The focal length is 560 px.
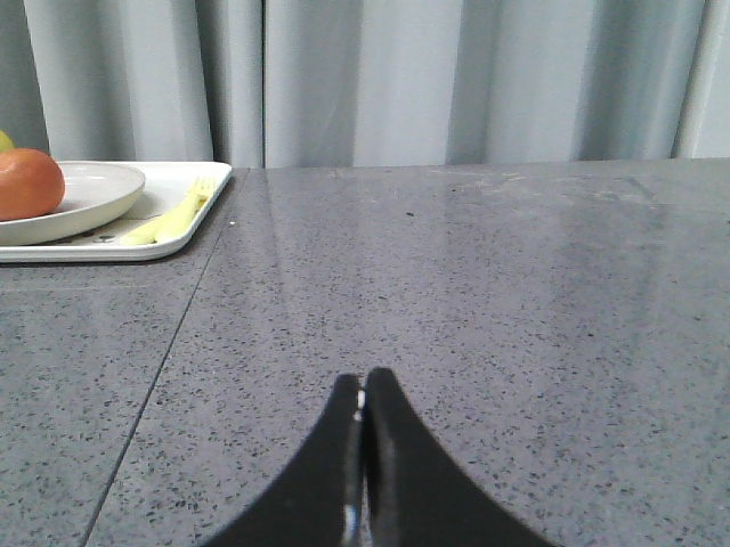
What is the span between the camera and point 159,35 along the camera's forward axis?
2.062 ft

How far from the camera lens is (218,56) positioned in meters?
0.661

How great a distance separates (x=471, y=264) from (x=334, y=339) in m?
0.146

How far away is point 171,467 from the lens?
0.230m

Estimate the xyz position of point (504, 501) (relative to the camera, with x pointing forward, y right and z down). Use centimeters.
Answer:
(21.4, 5.4, 9.1)

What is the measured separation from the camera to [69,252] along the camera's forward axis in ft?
1.342

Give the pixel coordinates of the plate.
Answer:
(97,194)

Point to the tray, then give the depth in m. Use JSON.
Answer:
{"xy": [172, 234], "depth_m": 0.448}

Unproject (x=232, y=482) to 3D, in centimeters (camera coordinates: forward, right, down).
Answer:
(22.3, -5.1, 8.8)

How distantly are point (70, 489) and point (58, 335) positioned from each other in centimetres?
12.8

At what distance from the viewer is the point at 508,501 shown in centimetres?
21.4

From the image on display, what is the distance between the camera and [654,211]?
54.2cm

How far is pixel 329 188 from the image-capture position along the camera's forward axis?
2.017ft

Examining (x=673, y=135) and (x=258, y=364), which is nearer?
(x=258, y=364)

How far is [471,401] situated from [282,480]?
20.7 cm

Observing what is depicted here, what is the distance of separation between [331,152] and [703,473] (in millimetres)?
569

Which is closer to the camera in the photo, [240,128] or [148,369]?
[148,369]

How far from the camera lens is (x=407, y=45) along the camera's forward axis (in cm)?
66.5

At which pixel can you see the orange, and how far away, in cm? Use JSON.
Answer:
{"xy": [25, 184], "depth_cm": 45.9}

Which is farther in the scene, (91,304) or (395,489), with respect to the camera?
(91,304)
